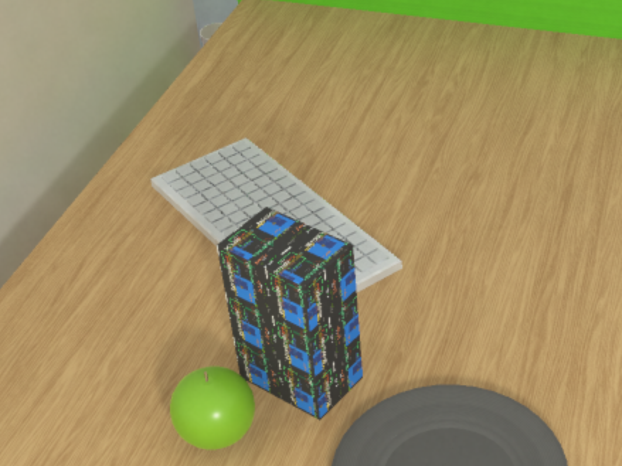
Relative to the camera, the box at pixel <292, 310> sits at a depth of 90.6cm.
From the look of it, the spot at pixel <352, 436> is 94.0cm from the camera.
The camera is separated from the spot at pixel <223, 266> by 93.8cm.
The image puts the spot at pixel <293, 333> at a depth of 92.3cm.
Ranking the spot at pixel <442, 282> and the spot at pixel <301, 174> by depth, the farther comes out as the spot at pixel <301, 174>.
The range offset of the spot at pixel <608, 91> beyond the spot at pixel <238, 264> is 45.0cm.
